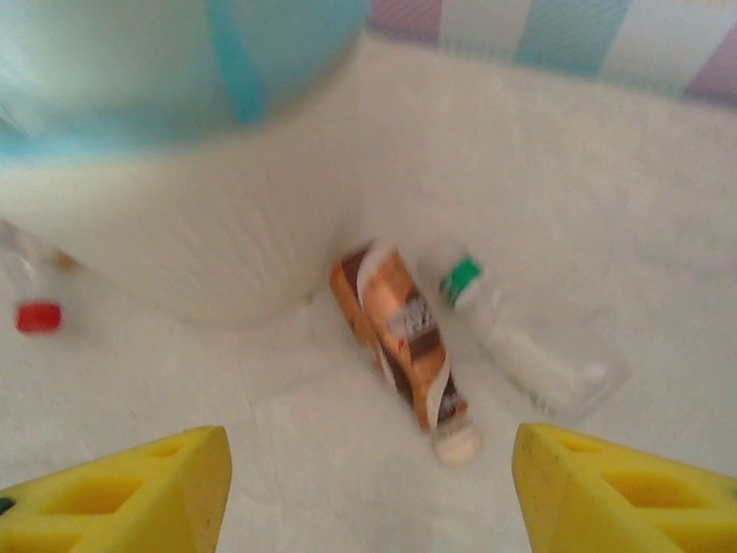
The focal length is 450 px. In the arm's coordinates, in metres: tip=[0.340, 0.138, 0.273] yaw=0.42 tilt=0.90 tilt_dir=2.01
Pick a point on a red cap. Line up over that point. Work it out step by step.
Red cap: at (39, 317)
Spot straight below the gripper: (378, 480)
Error right in the image ≈ -0.260 m
Error up in the image ≈ 0.114 m
Image right, in the arm's axes = (cos(yaw), sin(yaw)) = (cos(0.42), sin(0.42)) = (0.913, 0.408)
Image up, in the arm's axes = (-sin(yaw), cos(yaw)) = (-0.408, 0.913)
Move = error right · image right + error up · image up = -0.260 · (0.913, 0.408) + 0.114 · (-0.408, 0.913) = (-0.284, -0.002) m
Target = tip + move = (0.340, 0.138) + (-0.284, -0.002) = (0.056, 0.136) m
Distance to move = √((-0.284)² + (-0.002)²) = 0.284 m
Lined up before moving (within 0.02 m)? 0.284 ≥ 0.02, so no
